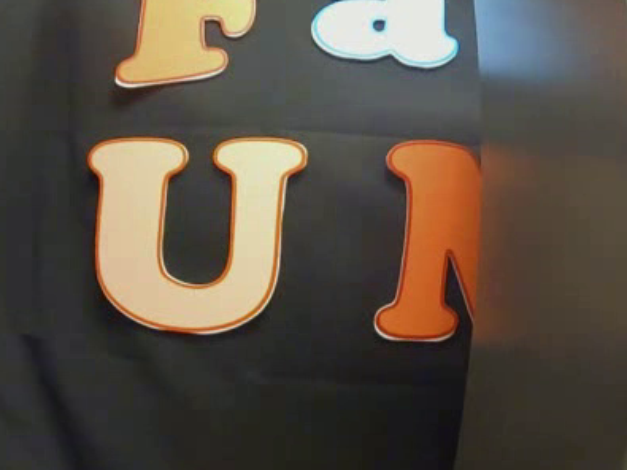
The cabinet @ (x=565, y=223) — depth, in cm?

36.6

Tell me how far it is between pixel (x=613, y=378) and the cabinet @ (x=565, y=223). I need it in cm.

15.1

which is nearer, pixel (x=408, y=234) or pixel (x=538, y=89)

pixel (x=538, y=89)

